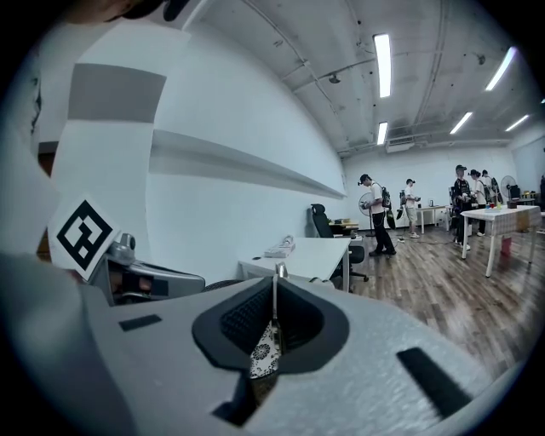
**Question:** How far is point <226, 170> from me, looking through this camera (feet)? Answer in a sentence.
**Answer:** The range from the camera to point <226, 170> is 2.8 ft.

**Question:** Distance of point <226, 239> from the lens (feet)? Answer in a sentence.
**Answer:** In this image, the depth of point <226, 239> is roughly 2.7 ft.

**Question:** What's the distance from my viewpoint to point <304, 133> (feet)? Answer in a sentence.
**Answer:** Measured from the camera, point <304, 133> is 5.9 ft away.

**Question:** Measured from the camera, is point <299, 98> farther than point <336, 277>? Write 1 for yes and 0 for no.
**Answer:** 1

